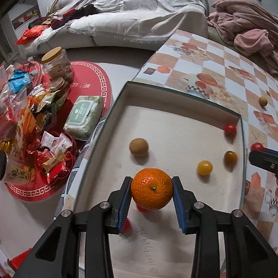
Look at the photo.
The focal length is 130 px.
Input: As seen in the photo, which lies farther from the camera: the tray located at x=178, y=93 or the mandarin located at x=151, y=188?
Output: tray
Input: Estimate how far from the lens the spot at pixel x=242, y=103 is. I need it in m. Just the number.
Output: 0.229
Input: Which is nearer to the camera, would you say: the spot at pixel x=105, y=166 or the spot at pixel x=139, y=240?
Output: spot at pixel x=139, y=240
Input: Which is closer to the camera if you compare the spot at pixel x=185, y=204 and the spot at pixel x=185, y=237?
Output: spot at pixel x=185, y=204
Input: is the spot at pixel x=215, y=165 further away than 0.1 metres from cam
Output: yes
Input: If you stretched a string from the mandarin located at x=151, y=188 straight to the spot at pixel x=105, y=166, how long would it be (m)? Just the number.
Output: 0.104
